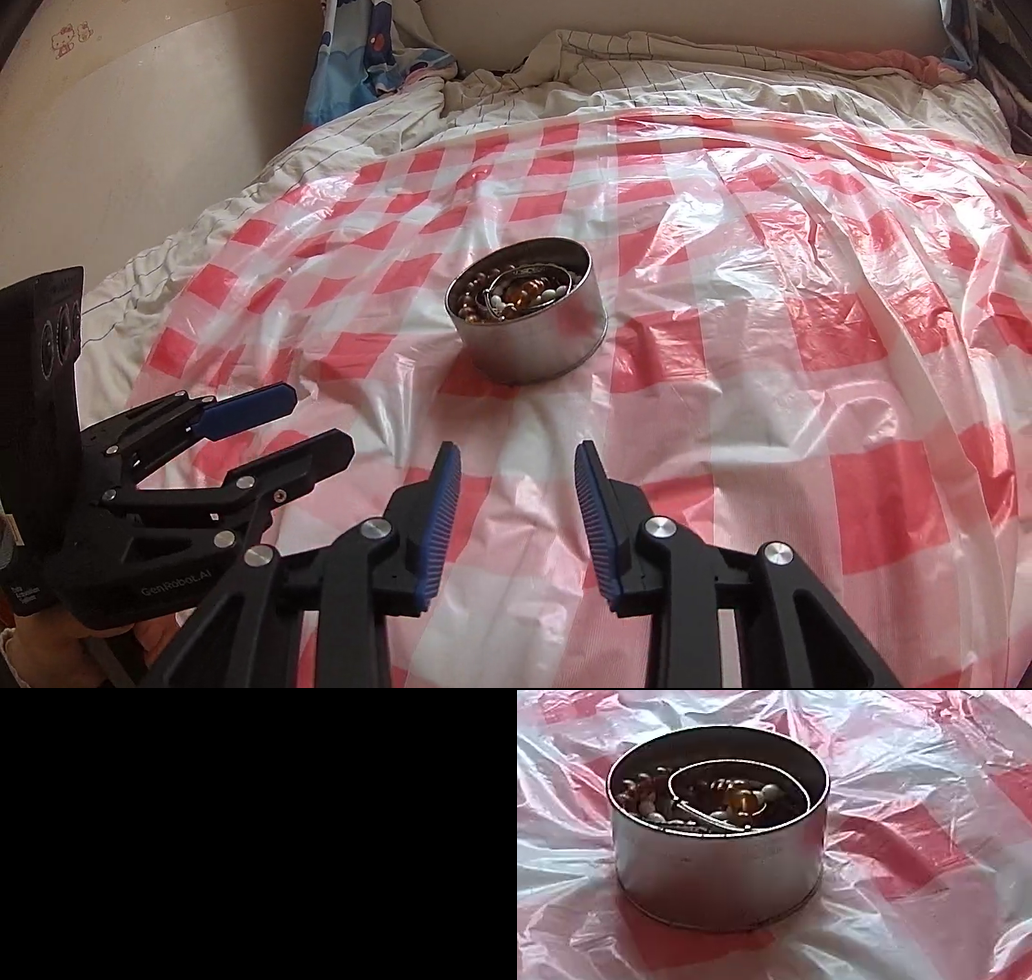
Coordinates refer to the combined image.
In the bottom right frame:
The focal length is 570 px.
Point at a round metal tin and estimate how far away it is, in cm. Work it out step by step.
Position in the image: (719, 864)
Edge pixels: (611, 829), (825, 829)
Apparent span = 825 - 611 = 214 px
Real span ≈ 8.8 cm
Distance = focal length * real span / apparent span = 570 * 8.8 / 214 = 23.4 cm
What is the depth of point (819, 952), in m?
0.225
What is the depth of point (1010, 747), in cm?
31.4
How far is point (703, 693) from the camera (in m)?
0.377
